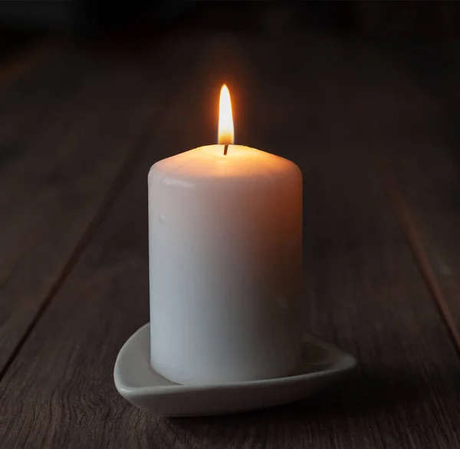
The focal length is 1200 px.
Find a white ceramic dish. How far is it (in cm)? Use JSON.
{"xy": [224, 394], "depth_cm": 51.3}
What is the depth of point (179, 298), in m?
0.54
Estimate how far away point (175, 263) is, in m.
0.54
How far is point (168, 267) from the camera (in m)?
0.54
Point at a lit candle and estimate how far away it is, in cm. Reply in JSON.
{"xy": [224, 262], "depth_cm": 53.1}
